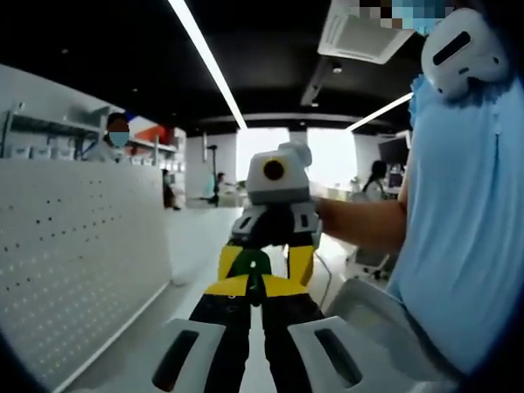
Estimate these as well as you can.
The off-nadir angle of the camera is 83 deg.
